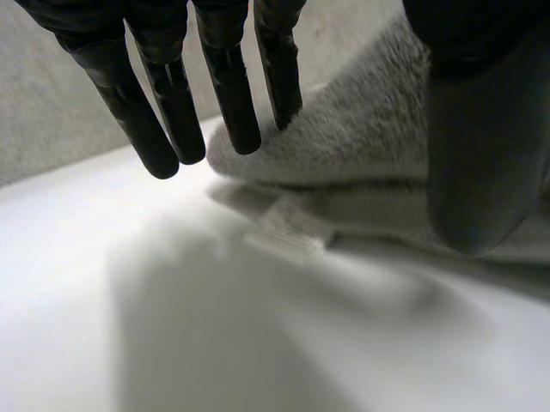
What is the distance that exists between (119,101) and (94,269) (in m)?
0.160

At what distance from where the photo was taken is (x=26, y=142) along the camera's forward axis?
1.698 feet

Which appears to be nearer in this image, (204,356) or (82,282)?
(204,356)

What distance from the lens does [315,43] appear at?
2.418 feet

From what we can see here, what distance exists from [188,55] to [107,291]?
0.517 meters

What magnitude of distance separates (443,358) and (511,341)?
0.030 meters

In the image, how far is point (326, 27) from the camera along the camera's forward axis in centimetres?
74.0

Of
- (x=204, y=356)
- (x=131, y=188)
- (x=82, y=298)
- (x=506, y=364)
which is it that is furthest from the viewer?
(x=131, y=188)

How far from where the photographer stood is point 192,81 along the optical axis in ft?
2.048

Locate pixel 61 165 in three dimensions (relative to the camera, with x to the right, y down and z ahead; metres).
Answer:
(-0.352, -0.072, 0.549)

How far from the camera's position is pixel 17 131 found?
1.669 ft

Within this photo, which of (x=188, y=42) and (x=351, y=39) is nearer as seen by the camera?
(x=188, y=42)

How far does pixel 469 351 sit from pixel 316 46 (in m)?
0.731

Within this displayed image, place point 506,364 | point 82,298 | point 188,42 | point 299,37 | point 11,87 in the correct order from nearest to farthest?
1. point 506,364
2. point 82,298
3. point 11,87
4. point 188,42
5. point 299,37

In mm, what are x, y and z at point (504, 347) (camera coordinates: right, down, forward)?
(96, 58, 140)

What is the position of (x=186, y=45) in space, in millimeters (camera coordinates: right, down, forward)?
(-160, -293, 599)

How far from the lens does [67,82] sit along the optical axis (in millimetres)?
525

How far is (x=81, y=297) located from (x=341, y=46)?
760mm

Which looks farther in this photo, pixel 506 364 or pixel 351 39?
pixel 351 39

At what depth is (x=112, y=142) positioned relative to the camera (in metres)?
0.580

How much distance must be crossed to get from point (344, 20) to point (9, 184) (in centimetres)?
73.0

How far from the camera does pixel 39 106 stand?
515 mm

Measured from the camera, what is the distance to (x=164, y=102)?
135 millimetres
